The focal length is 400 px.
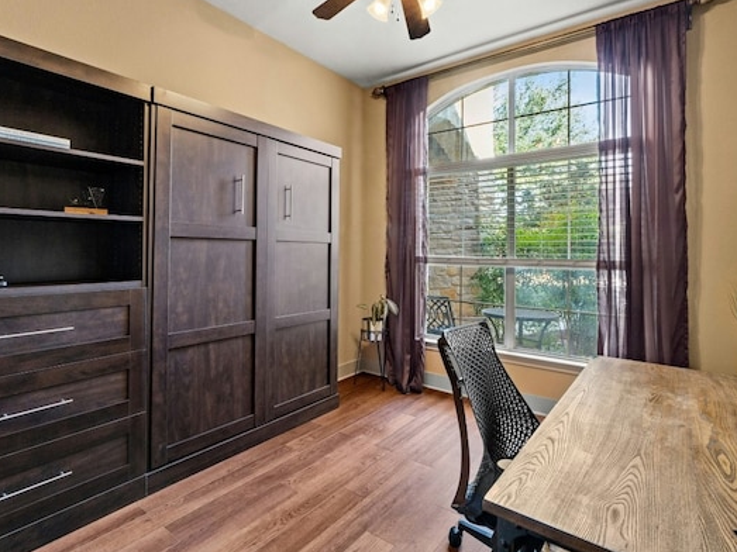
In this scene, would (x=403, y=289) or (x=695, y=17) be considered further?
(x=403, y=289)

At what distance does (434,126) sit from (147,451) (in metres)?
3.33

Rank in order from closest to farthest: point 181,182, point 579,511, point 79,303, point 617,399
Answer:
1. point 579,511
2. point 617,399
3. point 79,303
4. point 181,182

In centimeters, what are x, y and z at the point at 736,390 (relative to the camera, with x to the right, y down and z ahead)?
(149, 46, 164)

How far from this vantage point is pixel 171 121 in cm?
209

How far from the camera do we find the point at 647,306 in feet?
8.49

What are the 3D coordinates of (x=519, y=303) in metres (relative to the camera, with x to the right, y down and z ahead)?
(1.25, 0.23, 3.33)

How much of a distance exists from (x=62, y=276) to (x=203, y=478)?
1315mm

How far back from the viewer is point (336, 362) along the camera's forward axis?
3211 mm

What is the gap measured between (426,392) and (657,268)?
2.04m

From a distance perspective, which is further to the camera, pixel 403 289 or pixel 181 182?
pixel 403 289

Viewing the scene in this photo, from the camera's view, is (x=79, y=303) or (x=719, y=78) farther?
(x=719, y=78)

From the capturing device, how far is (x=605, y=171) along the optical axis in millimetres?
2720

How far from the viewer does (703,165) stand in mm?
2483

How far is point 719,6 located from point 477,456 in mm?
3130

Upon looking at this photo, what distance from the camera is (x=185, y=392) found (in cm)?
222

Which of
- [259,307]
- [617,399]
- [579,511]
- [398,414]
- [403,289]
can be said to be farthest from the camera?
[403,289]

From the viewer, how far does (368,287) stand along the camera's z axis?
13.5ft

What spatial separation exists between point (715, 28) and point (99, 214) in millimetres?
3658

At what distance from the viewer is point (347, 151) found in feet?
13.0

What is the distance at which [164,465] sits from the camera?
83.8 inches

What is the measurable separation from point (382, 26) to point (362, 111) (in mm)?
1134

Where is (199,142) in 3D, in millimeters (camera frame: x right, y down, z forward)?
(-947, -746, 2233)
